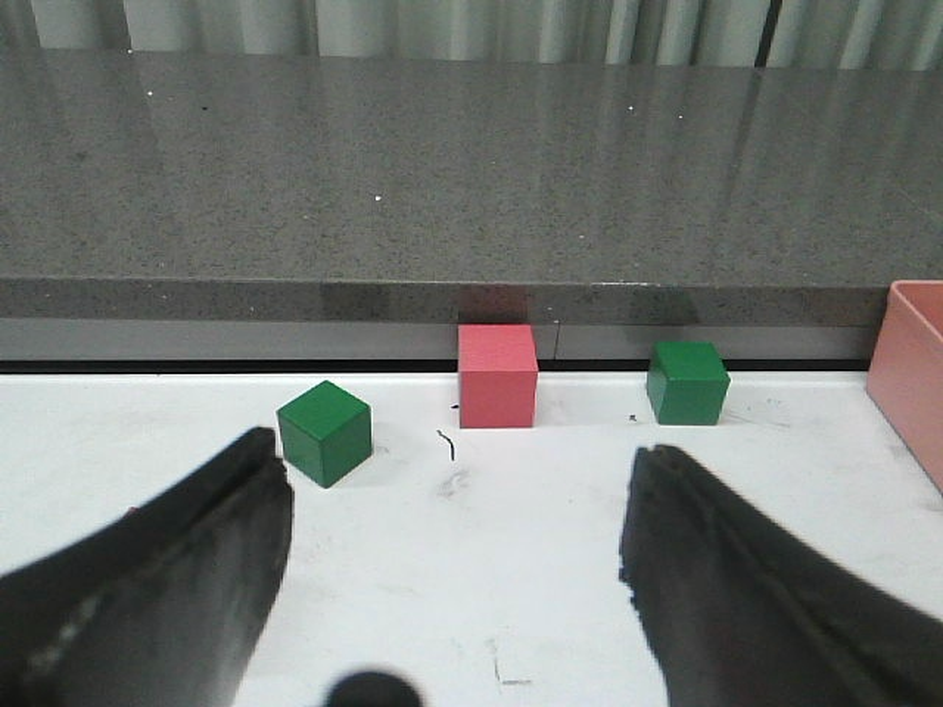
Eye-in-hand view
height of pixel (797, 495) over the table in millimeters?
~0mm.
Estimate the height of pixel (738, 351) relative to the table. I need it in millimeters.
~23mm.
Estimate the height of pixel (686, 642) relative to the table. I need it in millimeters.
~312mm.
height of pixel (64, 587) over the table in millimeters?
~340mm.
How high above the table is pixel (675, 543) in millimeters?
~319mm.
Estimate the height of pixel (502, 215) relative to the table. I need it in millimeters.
~94mm.
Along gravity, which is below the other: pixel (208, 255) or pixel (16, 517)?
Pixel (16, 517).
